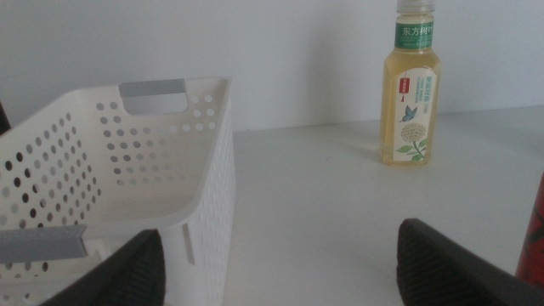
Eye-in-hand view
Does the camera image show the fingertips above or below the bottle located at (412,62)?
below
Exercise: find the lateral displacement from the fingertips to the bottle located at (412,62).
right 15.3 centimetres
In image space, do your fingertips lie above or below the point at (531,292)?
above
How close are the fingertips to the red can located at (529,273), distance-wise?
~20.5 centimetres
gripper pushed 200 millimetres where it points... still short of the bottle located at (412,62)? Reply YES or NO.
YES
